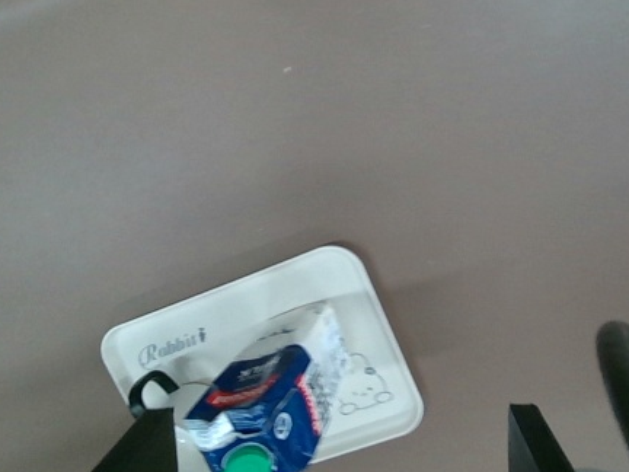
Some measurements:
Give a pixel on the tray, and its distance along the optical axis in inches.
(354, 295), 22in
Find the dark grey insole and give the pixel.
This image doesn't seem to have a dark grey insole in it.
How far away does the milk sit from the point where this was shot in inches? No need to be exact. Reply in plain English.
The camera is separated from the milk by 16in.
